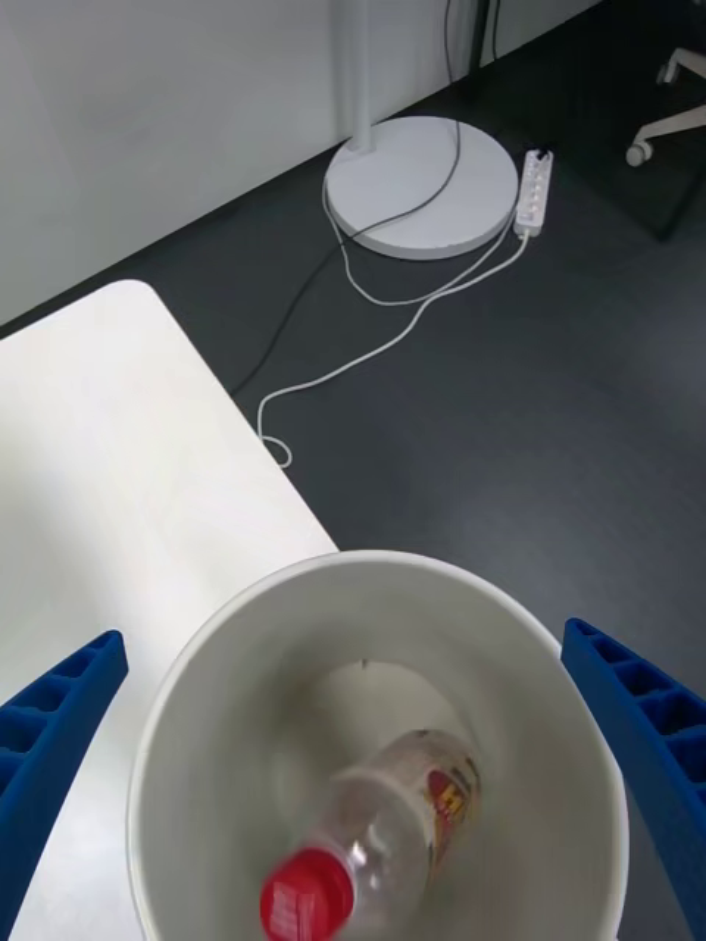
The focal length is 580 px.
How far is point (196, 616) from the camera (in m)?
0.508
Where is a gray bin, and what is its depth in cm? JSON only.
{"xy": [190, 737], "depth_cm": 29.0}
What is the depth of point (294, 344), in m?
1.531
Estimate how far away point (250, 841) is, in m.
0.347
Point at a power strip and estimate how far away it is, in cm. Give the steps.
Pixel: (533, 190)
Edge pixels: (520, 193), (547, 197)
Apparent size = √((547 - 520)² + (197 - 193)²) = 27 px
Real size ≈ 8.0 cm
Depth = focal length × real size / apparent size = 580 × 8.0 / 27 = 171.9 cm
